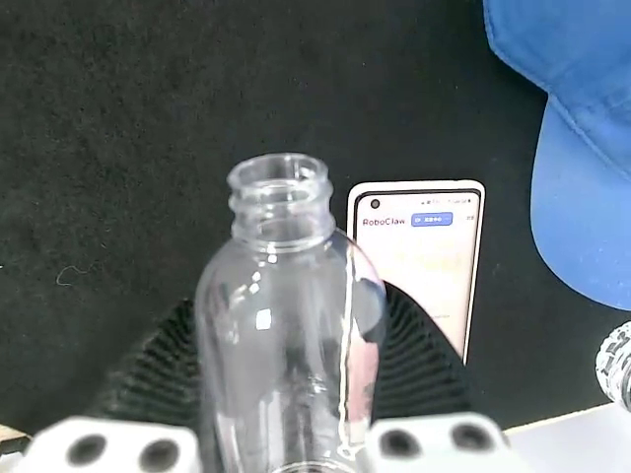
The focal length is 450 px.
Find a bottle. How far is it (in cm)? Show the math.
Pixel: (614, 355)
Opposite edges: (613, 330), (613, 401)
Apparent size = 401 − 330 = 71 px
Physical size ≈ 4.2 cm
Distance from the camera = focal length × physical size ÷ apparent size = 450 × 4.2 ÷ 71 = 26.6 cm
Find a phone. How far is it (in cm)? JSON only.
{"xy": [417, 229], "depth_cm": 22.9}
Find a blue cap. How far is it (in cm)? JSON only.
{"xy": [568, 46], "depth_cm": 18.1}
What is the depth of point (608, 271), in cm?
23.9
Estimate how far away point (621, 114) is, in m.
0.186
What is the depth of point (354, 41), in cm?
20.8
